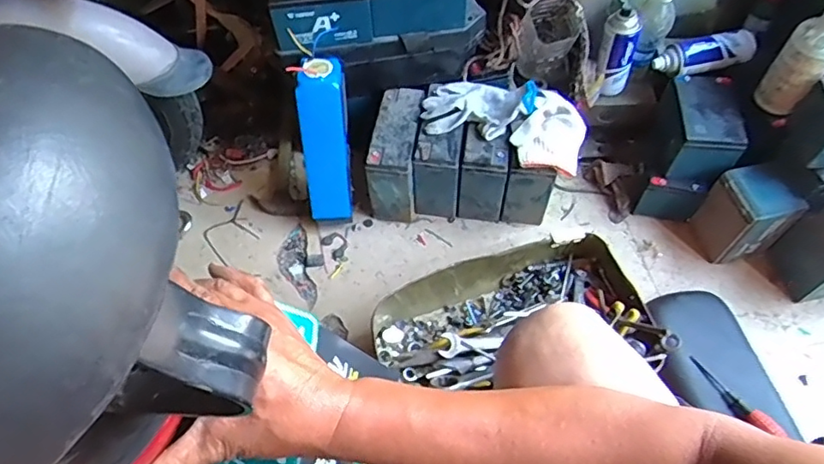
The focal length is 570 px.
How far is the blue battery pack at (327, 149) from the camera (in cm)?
98.7
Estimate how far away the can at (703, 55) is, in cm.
98.5
